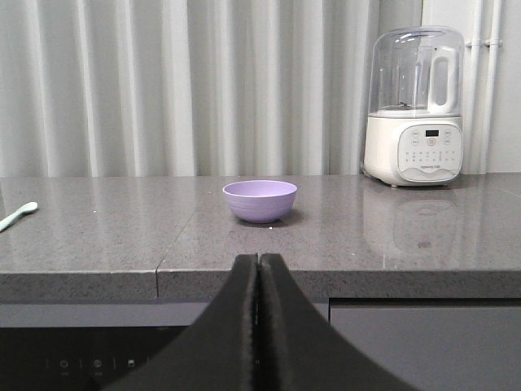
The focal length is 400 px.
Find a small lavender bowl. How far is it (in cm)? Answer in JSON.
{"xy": [259, 201], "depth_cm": 66.0}
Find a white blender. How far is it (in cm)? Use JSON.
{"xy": [413, 136], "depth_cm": 90.5}
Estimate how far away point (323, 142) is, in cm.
113.6
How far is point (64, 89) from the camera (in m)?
1.14
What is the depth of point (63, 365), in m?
0.57
